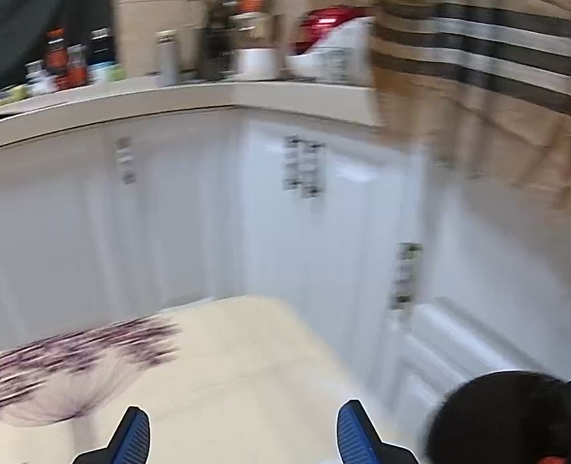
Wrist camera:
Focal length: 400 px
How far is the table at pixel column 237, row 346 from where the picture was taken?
285 mm.
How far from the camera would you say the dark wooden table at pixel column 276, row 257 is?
I can't find the dark wooden table in this picture.
